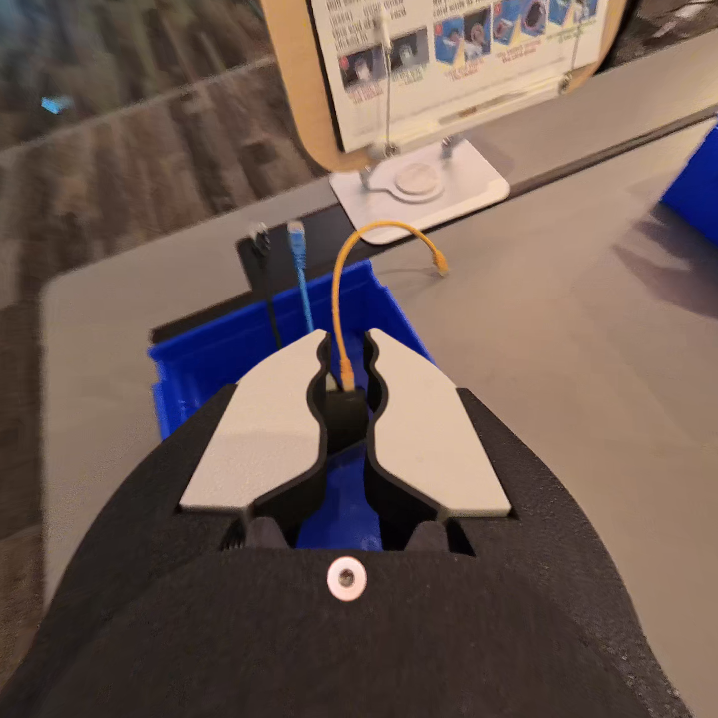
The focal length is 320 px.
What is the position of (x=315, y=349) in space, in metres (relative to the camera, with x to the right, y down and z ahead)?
(-0.015, -0.004, 0.112)

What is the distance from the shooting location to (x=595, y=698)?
41 mm

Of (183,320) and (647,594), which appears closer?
(647,594)

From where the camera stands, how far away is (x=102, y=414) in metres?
0.359

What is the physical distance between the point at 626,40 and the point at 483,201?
2475mm

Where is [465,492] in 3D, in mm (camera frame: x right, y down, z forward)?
(22, 27, 68)

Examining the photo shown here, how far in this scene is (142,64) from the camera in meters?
2.241

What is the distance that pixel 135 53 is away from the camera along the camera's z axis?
232.6 centimetres

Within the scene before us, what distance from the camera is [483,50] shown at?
28.9 cm

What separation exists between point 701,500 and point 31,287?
218.3 cm

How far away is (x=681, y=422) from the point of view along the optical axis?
1.049 feet

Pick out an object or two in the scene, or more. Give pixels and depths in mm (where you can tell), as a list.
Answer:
- orange cord (336, 301)
- grey table (548, 343): 362 mm
- black switch (345, 416): 295 mm
- blue cord (304, 285)

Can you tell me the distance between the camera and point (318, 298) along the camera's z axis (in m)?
0.309

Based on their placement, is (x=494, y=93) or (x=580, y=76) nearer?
(x=494, y=93)

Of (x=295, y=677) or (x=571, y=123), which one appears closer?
(x=295, y=677)

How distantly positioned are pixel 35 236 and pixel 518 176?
7.229ft

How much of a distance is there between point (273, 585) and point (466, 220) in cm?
47.9

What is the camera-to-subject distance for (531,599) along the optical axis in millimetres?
49
